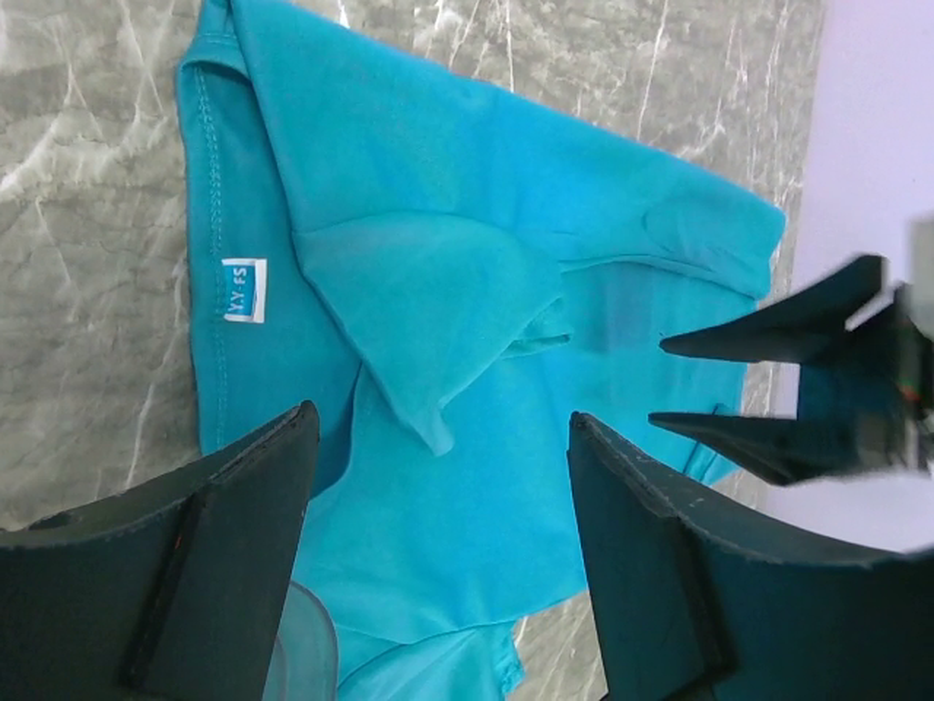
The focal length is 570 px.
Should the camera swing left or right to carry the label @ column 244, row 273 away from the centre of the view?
Right
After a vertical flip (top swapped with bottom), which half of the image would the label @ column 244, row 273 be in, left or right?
Left
